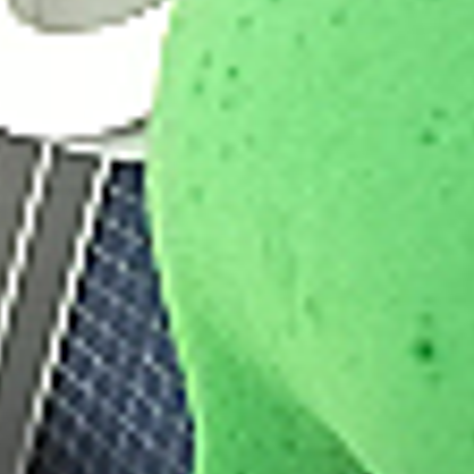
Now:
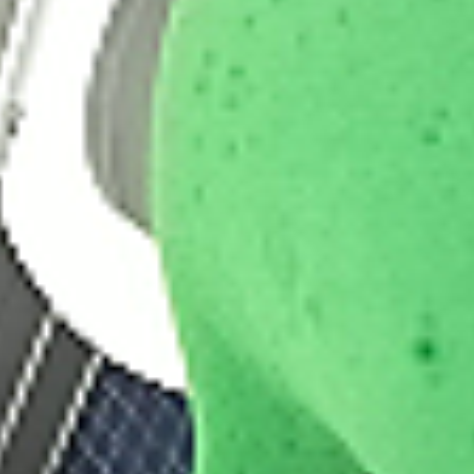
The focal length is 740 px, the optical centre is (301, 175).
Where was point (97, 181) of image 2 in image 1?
[12, 5]
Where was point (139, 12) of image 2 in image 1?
out of view
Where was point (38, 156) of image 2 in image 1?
out of view
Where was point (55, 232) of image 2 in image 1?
out of view
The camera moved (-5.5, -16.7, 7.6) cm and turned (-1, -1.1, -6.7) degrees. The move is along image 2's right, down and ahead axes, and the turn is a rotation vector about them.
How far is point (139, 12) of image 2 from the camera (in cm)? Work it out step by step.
Match in image 1: out of view, so can't triangulate
Depth by eye ≈ 50.7 cm
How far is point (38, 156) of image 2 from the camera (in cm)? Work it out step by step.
Match in image 1: out of view, so can't triangulate
Depth by eye ≈ 51.7 cm
